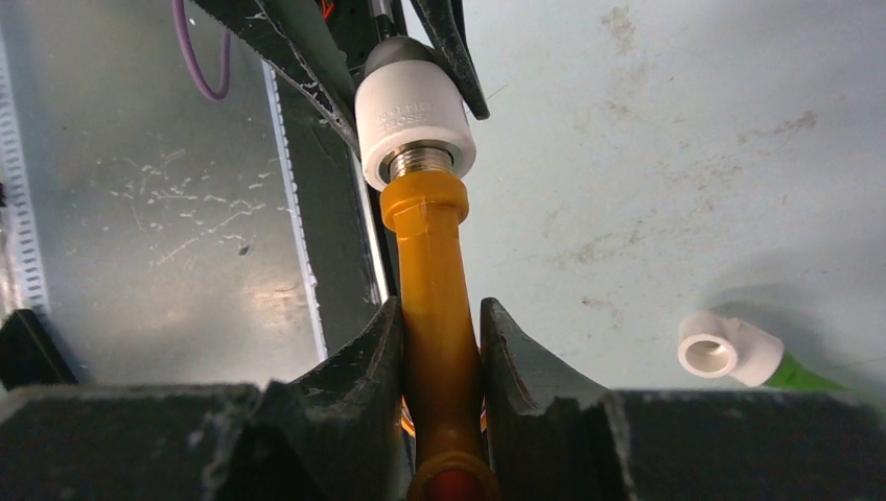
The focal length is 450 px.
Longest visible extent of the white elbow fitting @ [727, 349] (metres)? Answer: 0.063
